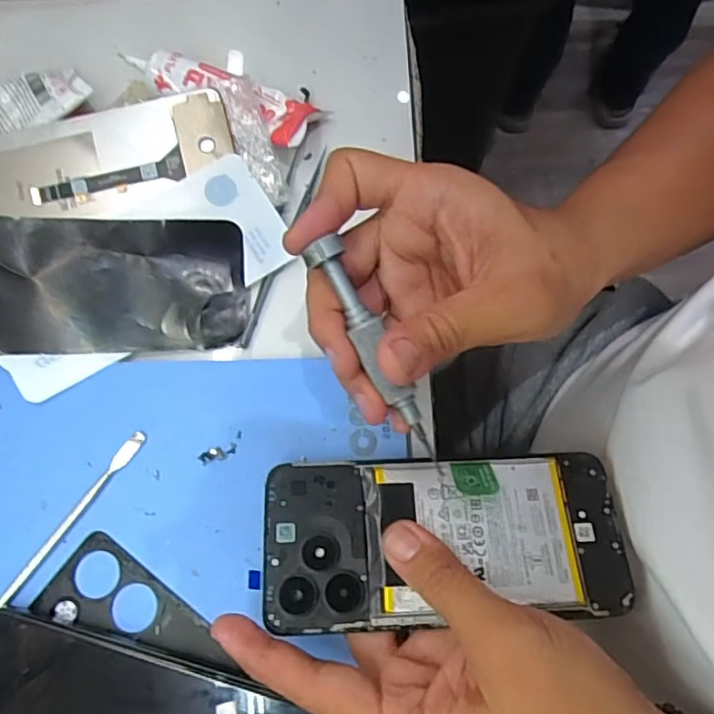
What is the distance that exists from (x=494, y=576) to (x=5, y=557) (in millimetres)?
235

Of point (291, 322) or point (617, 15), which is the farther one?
point (617, 15)

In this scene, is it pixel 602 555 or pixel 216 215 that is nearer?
pixel 602 555

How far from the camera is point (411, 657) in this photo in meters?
0.241

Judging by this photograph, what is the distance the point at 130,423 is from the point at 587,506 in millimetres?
232

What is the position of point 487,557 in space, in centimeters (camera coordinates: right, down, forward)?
(5.9, 9.1, 25.9)

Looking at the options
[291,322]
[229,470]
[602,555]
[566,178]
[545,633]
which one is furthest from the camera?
[566,178]

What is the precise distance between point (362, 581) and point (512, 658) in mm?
72

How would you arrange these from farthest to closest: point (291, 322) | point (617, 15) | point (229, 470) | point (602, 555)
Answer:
point (617, 15) → point (291, 322) → point (229, 470) → point (602, 555)

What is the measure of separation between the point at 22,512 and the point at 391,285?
216 millimetres

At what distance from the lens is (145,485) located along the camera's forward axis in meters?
0.289

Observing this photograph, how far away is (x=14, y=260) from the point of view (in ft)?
0.988

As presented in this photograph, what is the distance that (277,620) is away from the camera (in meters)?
0.246

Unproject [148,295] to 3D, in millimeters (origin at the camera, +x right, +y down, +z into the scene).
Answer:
(-114, -34, 314)

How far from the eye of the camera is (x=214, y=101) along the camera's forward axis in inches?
13.49

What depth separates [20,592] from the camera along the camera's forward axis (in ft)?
0.903

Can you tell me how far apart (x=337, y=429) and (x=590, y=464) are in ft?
0.417

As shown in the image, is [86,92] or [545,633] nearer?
[545,633]

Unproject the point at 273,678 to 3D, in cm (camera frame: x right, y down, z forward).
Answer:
(-3.3, 12.6, 22.4)

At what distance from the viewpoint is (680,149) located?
0.298m

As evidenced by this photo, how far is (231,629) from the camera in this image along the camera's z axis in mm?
233

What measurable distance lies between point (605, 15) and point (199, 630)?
65.34 inches

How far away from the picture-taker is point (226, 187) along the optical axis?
33.4 centimetres
